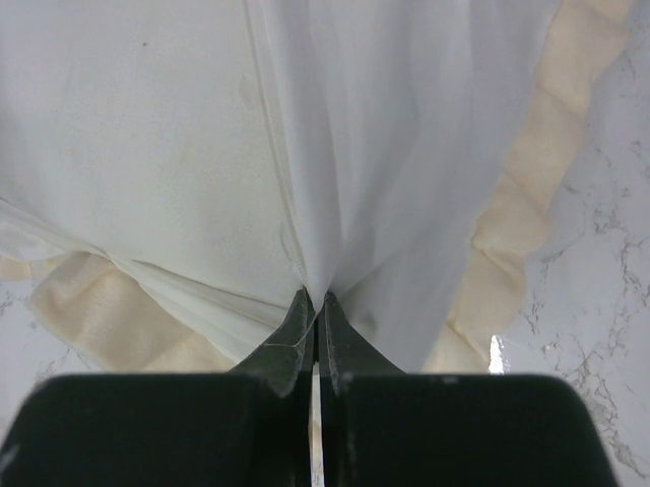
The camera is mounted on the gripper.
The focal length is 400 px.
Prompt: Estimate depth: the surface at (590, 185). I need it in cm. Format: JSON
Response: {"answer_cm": 28.4}

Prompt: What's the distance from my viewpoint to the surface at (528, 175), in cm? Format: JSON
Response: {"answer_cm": 27.4}

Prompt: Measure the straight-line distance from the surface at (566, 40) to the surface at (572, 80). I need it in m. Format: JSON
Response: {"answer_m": 0.026}

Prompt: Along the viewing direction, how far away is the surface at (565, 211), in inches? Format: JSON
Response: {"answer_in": 11.4}

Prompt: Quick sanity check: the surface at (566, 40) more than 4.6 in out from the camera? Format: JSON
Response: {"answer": true}

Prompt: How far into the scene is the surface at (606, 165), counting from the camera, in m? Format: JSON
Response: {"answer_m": 0.281}

